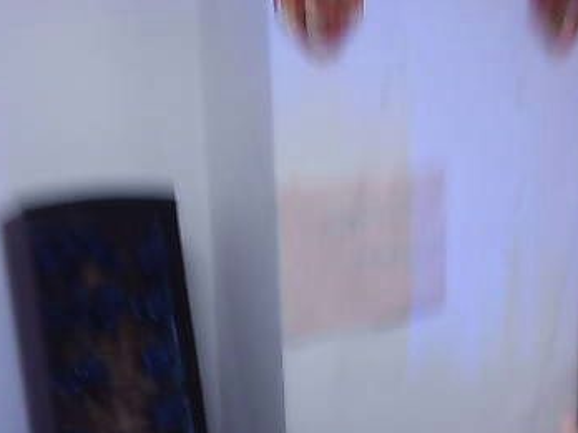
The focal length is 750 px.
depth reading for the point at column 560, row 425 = 1.312 m.
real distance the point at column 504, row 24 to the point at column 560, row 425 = 0.666 m.
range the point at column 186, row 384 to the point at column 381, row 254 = 0.325 m.
